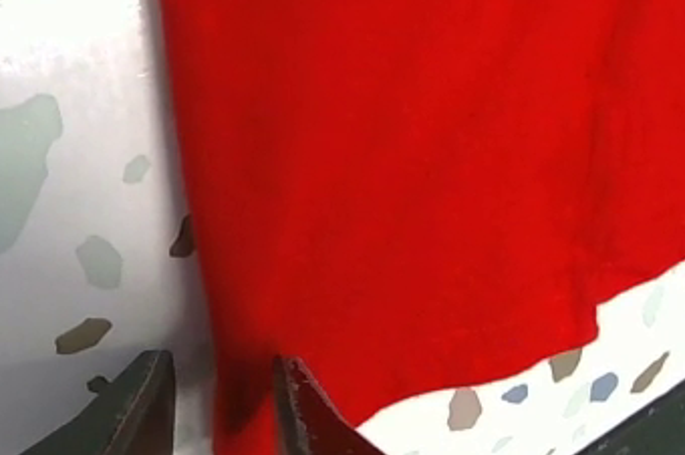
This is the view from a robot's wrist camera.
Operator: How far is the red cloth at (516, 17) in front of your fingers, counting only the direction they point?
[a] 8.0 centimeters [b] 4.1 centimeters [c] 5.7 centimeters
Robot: c
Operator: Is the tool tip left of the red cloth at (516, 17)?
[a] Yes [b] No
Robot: a
